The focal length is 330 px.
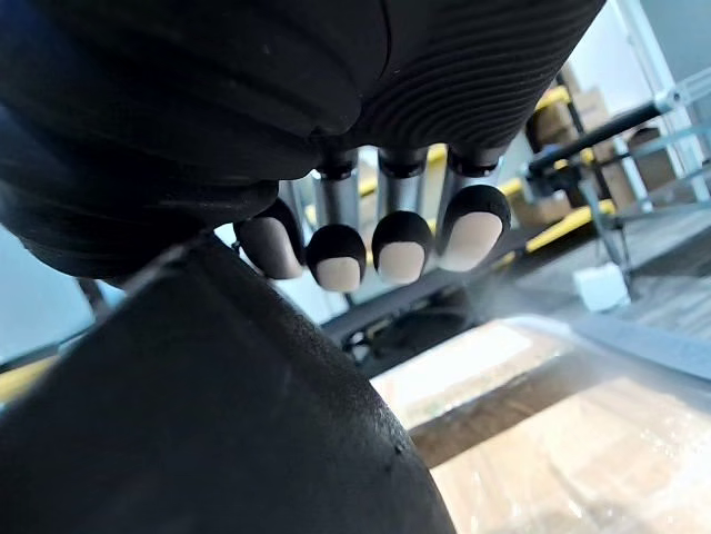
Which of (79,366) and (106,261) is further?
(106,261)

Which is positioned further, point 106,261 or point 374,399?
point 374,399

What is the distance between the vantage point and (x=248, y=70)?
0.048m

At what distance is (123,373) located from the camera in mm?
46

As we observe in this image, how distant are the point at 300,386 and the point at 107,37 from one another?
0.060 meters

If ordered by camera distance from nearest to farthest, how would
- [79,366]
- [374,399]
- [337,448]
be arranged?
[79,366]
[337,448]
[374,399]

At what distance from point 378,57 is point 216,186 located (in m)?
0.038

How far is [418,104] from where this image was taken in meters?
0.075

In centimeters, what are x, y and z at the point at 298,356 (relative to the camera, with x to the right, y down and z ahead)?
(-1.1, 1.7, 7.2)

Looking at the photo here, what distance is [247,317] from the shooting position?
66mm

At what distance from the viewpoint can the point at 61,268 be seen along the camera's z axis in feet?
0.241

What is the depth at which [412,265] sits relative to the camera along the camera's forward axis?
0.395ft

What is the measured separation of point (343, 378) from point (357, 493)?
0.091 feet

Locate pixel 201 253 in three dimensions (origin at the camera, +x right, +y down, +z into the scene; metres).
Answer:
(-0.031, -0.006, 0.072)

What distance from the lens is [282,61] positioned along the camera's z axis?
0.160 ft

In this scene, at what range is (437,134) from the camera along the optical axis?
0.283 feet

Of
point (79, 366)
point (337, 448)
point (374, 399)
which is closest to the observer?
point (79, 366)

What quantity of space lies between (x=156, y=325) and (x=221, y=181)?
2.9cm

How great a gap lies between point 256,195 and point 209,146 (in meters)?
0.018

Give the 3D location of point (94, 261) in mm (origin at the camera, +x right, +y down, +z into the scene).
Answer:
(-53, -4, 70)

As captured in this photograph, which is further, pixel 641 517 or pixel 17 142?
pixel 641 517

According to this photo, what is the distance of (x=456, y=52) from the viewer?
2.41 inches

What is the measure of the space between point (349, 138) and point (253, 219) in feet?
0.122
